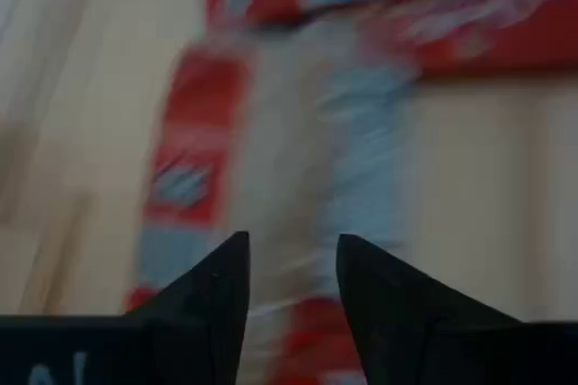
Estimate how much forward motion is left before the fingertips draw even with the bag at (x=295, y=152).
(A) 35 mm
(B) 59 mm
Answer: B
Would the tool's pointing direction hit within 40 mm of the bag at (x=295, y=152)?
(A) No
(B) Yes
Answer: B
